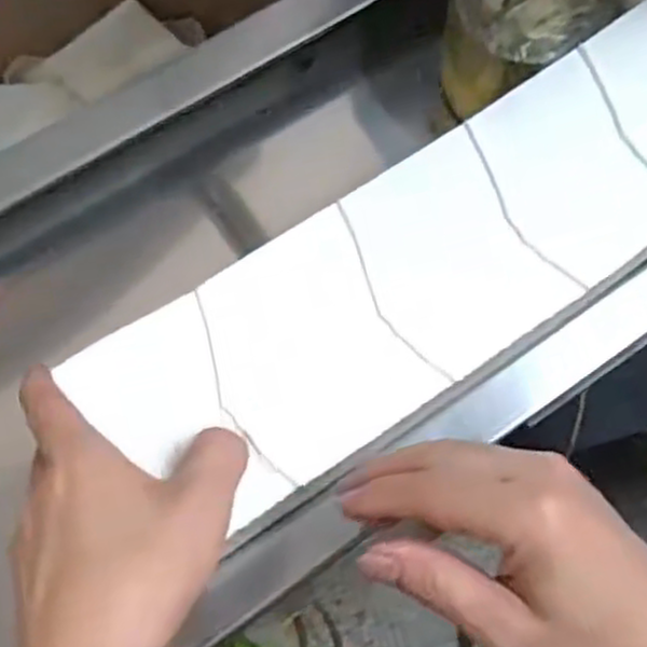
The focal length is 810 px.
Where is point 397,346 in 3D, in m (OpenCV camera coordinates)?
(0.038, 0.011, 0.394)

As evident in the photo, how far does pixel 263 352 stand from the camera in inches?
15.73

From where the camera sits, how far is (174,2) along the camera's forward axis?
0.82m

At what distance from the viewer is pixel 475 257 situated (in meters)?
0.40

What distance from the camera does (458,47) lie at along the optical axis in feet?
1.60

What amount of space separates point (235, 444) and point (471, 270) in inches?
5.69

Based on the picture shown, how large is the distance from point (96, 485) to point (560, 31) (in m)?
0.35

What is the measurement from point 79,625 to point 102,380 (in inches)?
4.92

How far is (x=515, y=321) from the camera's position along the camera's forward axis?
0.39 meters

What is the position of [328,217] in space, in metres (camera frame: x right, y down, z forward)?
(0.005, -0.055, 0.414)

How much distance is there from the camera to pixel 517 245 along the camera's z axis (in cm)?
40.3

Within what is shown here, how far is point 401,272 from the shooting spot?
1.326ft

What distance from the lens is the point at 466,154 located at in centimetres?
41.8

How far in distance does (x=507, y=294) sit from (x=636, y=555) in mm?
144

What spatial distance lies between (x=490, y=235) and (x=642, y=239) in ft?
0.26

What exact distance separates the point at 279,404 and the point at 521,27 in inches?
10.18

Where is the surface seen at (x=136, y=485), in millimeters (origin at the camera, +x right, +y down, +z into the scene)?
(-71, 63, 332)

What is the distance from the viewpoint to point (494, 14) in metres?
0.46
